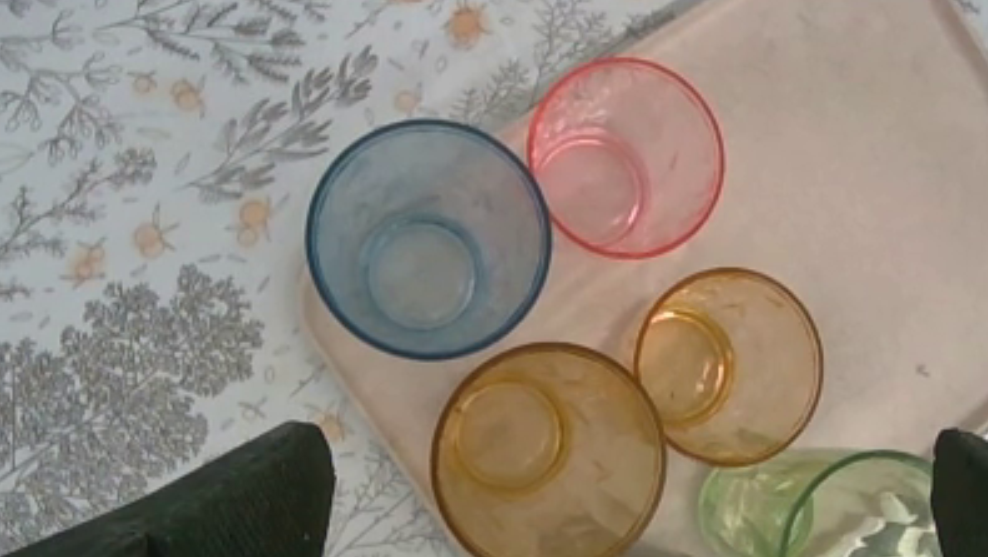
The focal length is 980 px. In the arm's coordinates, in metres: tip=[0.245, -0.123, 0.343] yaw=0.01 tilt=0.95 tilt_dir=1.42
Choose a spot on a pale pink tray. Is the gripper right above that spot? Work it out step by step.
Pale pink tray: pixel (891, 186)
Where the gripper would land: (507, 413)
Gap right in the picture ≈ 0.218 m
Gap up in the picture ≈ 0.118 m
Picture right, in the arm's axes = (cos(yaw), sin(yaw)) = (cos(0.01), sin(0.01)) = (1.000, 0.010)
Picture up, in the arm's axes = (-sin(yaw), cos(yaw)) = (-0.010, 1.000)
Move = gap right × picture right + gap up × picture up = 0.218 × (1.000, 0.010) + 0.118 × (-0.010, 1.000) = (0.217, 0.120) m
New position = tip + move = (0.245, -0.123) + (0.217, 0.120) = (0.462, -0.003) m
Distance to move = √(0.217² + 0.120²) = 0.248 m
Lined up (within 0.02 m)? 0.248 ≥ 0.02, so no
